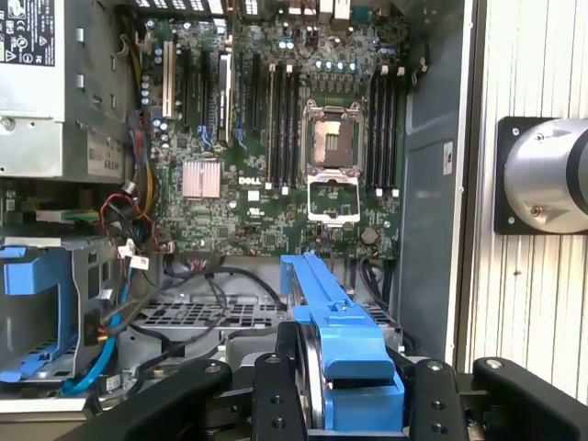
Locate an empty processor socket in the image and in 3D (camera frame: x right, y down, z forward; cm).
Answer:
(332, 148), at (4.8, -9.6, 45.2)

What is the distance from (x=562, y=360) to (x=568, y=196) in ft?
0.898

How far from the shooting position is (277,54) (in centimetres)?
44.1

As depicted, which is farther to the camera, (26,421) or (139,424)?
(26,421)

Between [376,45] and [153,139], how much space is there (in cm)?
29.6

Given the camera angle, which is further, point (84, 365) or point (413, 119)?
point (413, 119)

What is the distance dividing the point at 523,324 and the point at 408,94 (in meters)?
0.369

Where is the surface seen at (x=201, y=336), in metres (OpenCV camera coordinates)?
(-0.096, 0.115, 0.377)

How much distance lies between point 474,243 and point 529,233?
0.803 ft

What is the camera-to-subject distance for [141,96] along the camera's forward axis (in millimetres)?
429

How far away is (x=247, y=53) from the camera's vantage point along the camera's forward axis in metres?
0.439

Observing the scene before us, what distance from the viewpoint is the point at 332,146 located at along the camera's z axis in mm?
452

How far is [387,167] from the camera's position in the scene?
1.506ft

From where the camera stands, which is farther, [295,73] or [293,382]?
[295,73]

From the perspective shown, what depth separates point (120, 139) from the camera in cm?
39.6

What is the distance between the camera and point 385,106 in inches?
17.89

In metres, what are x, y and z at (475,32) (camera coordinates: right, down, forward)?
(0.159, -0.169, 0.315)

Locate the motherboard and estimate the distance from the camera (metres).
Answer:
(275, 148), 0.448 metres

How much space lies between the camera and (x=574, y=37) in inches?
19.76
